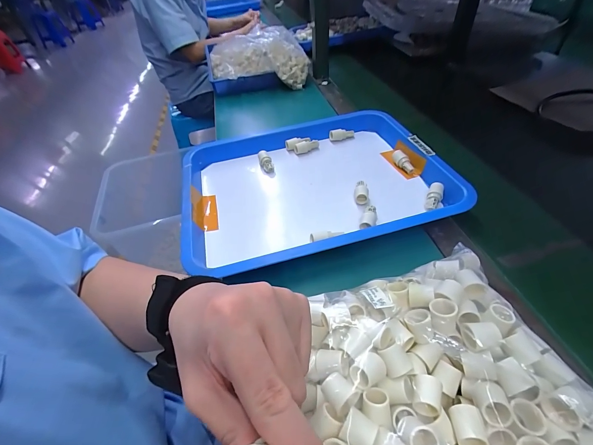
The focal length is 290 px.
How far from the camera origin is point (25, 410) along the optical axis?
0.548ft

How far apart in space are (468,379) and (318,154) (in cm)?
46.5

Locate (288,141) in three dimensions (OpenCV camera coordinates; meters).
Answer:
(-0.016, -0.168, 0.597)

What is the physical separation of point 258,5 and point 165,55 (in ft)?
4.767

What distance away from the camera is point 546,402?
0.717 feet

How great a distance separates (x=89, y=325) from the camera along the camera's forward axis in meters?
0.242

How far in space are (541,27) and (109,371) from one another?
1.373m

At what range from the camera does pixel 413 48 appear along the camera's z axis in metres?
0.975

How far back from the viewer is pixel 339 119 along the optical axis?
2.025ft

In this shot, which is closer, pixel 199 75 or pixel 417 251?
pixel 417 251

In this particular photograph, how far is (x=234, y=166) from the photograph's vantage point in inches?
24.56

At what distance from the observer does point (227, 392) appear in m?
0.147

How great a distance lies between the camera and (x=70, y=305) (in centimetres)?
23.2

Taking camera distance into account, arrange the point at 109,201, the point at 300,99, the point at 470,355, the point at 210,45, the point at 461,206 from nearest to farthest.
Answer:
1. the point at 470,355
2. the point at 461,206
3. the point at 300,99
4. the point at 210,45
5. the point at 109,201

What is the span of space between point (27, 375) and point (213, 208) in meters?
0.382

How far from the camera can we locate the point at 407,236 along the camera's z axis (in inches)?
16.86

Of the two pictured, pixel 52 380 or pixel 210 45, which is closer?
pixel 52 380

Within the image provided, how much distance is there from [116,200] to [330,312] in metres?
1.898

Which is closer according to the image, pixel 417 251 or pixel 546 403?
pixel 546 403

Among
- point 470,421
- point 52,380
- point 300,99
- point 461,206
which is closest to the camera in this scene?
point 52,380

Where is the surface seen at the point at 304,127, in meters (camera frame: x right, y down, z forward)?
(0.016, -0.202, 0.607)

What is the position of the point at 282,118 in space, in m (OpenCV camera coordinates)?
(-0.042, -0.308, 0.851)

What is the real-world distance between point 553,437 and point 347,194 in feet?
1.650
